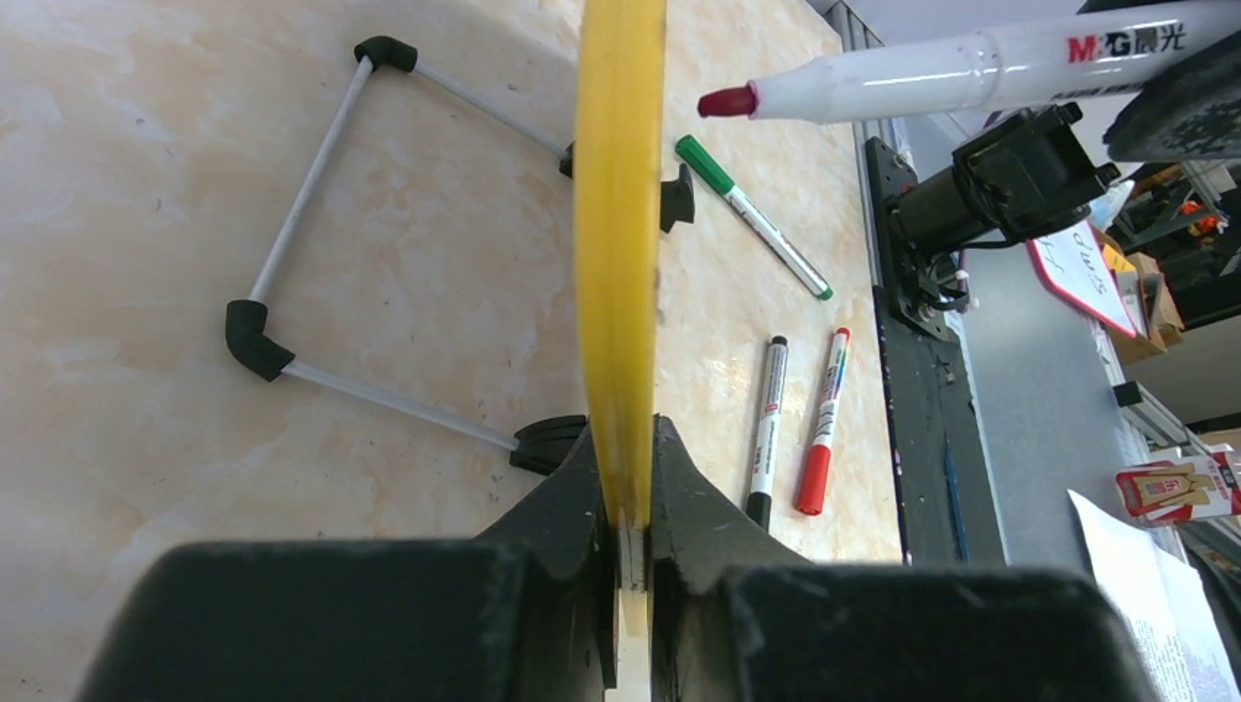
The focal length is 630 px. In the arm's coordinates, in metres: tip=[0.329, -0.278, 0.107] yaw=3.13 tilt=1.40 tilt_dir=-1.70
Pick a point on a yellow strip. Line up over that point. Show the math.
Yellow strip: at (618, 132)
Where the gripper would land: (473, 514)
Offset right in the image ≈ -0.057 m (measured parallel to the ground, though from here the point appears right of the landing spot)
Offset up in the image ≈ -0.008 m (measured parallel to the ground, though from here the point appears above the landing spot)
Image right, in the arm's axes = (cos(yaw), sin(yaw)) = (cos(3.13), sin(3.13)) = (-1.000, 0.012)
Image up, in the arm's axes = (-sin(yaw), cos(yaw)) = (-0.012, -1.000)
Move = offset right × image right + offset up × image up = -0.057 × (-1.000, 0.012) + (-0.008) × (-0.012, -1.000) = (0.057, 0.007) m
Target = tip + move = (0.329, -0.278) + (0.057, 0.007) = (0.386, -0.271) m
Length of the move = √(0.057² + 0.007²) = 0.057 m
Lined up to begin with (within 0.02 m)? 0.057 ≥ 0.02, so no
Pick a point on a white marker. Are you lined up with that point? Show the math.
White marker: at (1061, 59)
Where the gripper would land: (473, 514)
Offset right in the image ≈ -0.007 m (measured parallel to the ground, though from here the point appears right of the landing spot)
Offset up in the image ≈ 0.015 m
Image right, in the arm's axes = (cos(yaw), sin(yaw)) = (cos(3.13), sin(3.13)) = (-1.000, 0.012)
Image up, in the arm's axes = (-sin(yaw), cos(yaw)) = (-0.012, -1.000)
Move = offset right × image right + offset up × image up = -0.007 × (-1.000, 0.012) + 0.015 × (-0.012, -1.000) = (0.007, -0.015) m
Target = tip + move = (0.329, -0.278) + (0.007, -0.015) = (0.336, -0.293) m
Length of the move = √(0.007² + (-0.015)²) = 0.017 m
Lined up (within 0.02 m)? 0.017 < 0.02, so yes
